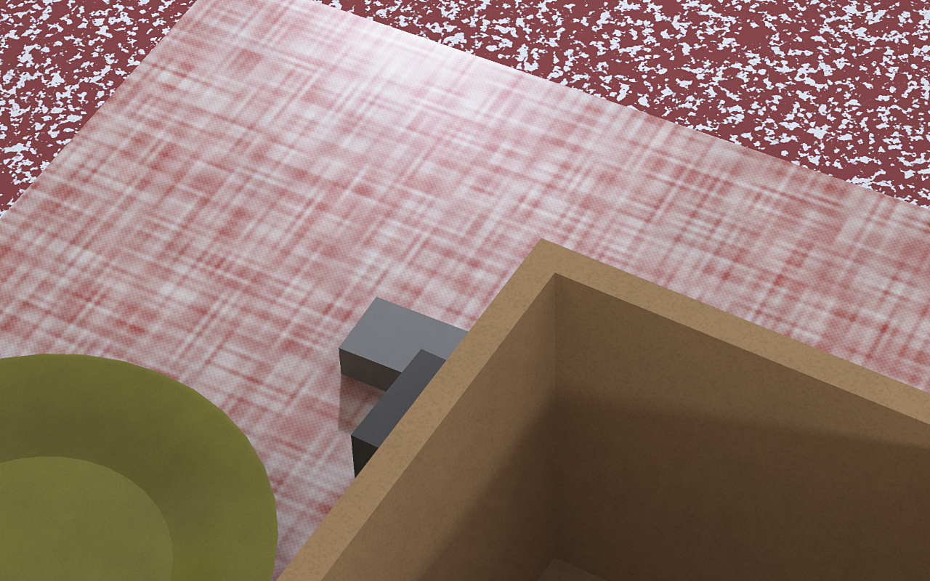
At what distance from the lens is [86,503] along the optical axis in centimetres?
104.3

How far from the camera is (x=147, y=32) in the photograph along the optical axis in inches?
97.17

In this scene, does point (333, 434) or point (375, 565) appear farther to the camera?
point (333, 434)

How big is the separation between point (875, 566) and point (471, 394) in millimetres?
164

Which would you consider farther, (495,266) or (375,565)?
(495,266)

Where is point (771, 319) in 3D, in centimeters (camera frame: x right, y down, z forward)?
(13.3, 1.2, 110.8)

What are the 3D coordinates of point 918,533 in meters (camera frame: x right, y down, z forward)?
(0.158, 0.085, 0.888)

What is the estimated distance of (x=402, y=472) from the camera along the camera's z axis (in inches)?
33.00

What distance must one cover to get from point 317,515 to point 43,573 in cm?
11.2

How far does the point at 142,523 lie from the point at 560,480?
0.18 metres

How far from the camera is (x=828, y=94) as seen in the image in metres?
2.38

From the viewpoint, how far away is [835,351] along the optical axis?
1.09m

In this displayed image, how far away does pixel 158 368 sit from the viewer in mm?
1097

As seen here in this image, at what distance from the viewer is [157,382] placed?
106.7 centimetres

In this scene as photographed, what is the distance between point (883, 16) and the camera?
245.7 centimetres

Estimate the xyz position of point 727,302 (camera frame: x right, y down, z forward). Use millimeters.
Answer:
(115, 5, 1115)

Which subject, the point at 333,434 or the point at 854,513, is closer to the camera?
the point at 854,513

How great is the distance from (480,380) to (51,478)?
10.12 inches

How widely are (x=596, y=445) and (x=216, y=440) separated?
17.8cm

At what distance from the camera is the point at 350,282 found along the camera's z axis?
3.703 feet

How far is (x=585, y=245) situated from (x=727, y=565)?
0.22m
